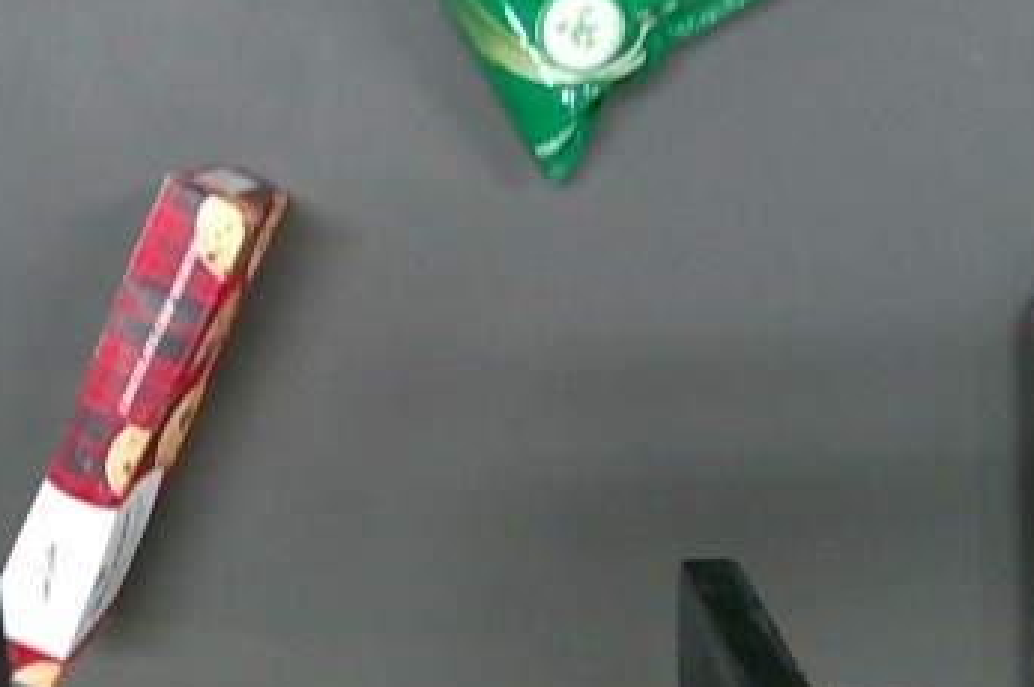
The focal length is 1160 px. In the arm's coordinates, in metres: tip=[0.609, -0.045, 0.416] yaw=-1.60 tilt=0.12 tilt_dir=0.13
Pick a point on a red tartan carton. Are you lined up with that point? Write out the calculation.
Red tartan carton: pixel (213, 222)
Where the gripper would land: (406, 258)
Error right in the picture ~ -0.079 m
Error up in the picture ~ 0.026 m
Picture right, in the arm's axes = (cos(yaw), sin(yaw)) = (cos(-1.60), sin(-1.60)) = (-0.029, -1.000)
Picture up, in the arm's axes = (-sin(yaw), cos(yaw)) = (1.000, -0.029)
Move = error right * picture right + error up * picture up = -0.079 * (-0.029, -1.000) + 0.026 * (1.000, -0.029) = (0.028, 0.078) m
Goal = tip + move = (0.609, -0.045) + (0.028, 0.078) = (0.637, 0.033) m
Length of the move = sqrt(0.028**2 + 0.078**2) = 0.083 m
Lined up (within 0.02 m)? 0.083 >= 0.02, so no
